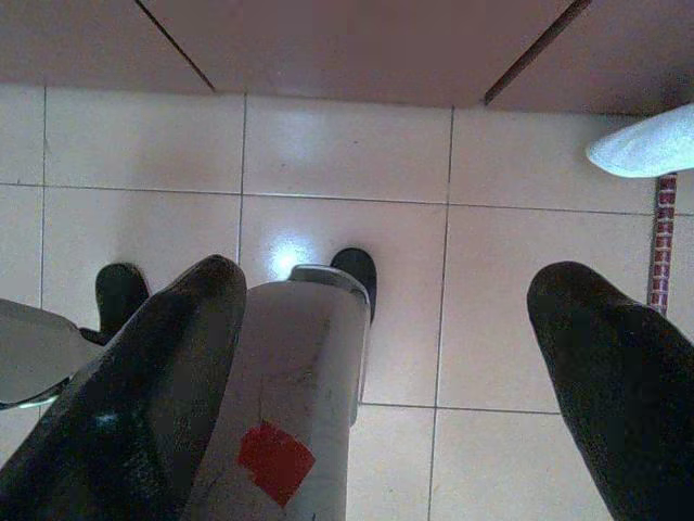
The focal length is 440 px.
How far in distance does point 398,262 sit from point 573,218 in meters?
0.252

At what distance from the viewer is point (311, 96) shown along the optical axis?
1.911 ft

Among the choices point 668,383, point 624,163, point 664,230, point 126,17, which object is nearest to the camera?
point 668,383

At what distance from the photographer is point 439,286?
0.617m

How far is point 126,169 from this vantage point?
0.610 m

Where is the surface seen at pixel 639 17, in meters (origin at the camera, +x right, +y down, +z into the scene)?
(0.227, -0.182, 0.338)

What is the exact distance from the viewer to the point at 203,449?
77 mm

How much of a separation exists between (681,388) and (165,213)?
25.00 inches

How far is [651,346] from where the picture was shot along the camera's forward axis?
0.066 m

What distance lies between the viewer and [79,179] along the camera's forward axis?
0.612m

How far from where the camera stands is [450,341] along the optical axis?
0.623 m

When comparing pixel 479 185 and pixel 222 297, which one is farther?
pixel 479 185

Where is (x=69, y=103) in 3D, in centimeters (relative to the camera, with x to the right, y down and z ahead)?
(-38.1, -20.6, 60.1)

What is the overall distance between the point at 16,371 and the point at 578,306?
16.63 inches

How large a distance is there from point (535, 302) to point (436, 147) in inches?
21.08

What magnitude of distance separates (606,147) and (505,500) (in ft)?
1.668

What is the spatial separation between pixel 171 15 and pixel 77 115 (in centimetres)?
30.2

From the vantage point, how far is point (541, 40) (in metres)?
0.402

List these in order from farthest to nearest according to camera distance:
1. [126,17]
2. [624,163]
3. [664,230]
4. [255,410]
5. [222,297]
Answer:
[664,230], [624,163], [126,17], [255,410], [222,297]

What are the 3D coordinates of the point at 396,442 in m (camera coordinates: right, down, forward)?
(0.073, 0.275, 0.635)

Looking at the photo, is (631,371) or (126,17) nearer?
(631,371)

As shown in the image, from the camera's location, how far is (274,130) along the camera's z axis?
23.78 inches
